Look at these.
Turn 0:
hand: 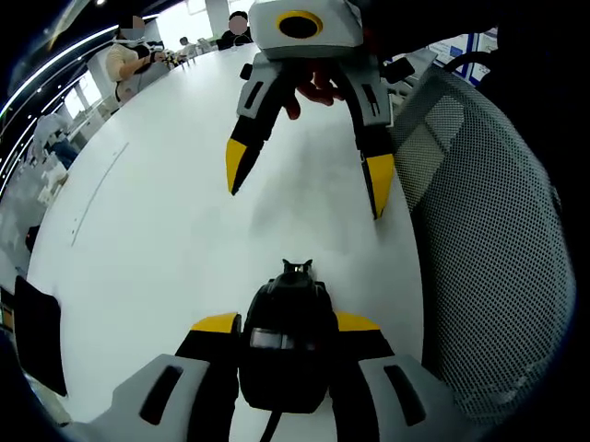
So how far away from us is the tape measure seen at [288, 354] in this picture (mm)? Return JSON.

{"answer_mm": 67}

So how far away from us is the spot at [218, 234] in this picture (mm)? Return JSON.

{"answer_mm": 197}

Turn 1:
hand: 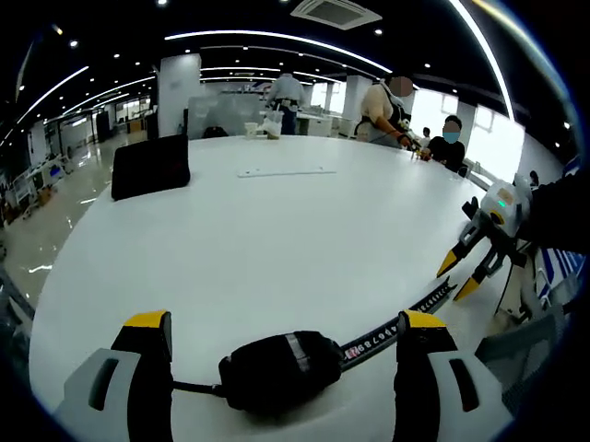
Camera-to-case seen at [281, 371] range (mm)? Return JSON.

{"answer_mm": 81}

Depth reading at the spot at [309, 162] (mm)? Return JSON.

{"answer_mm": 644}

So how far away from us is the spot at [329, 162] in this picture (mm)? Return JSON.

{"answer_mm": 676}

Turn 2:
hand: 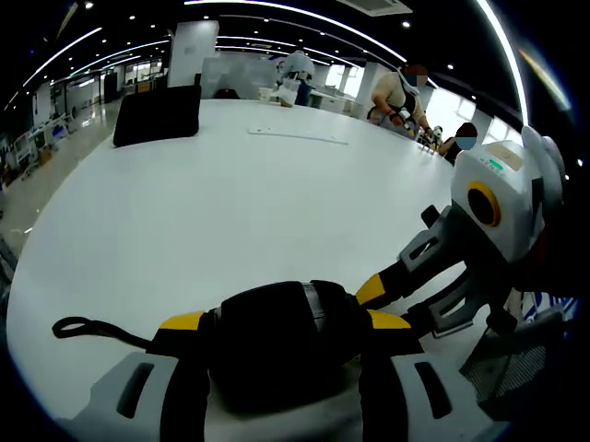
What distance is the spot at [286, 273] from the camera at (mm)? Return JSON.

{"answer_mm": 184}

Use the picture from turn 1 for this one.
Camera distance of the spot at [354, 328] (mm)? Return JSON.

{"answer_mm": 190}

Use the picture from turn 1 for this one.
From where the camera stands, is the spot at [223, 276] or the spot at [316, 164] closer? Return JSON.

{"answer": "spot at [223, 276]"}

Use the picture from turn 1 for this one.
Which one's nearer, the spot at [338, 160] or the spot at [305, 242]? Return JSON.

{"answer": "spot at [305, 242]"}

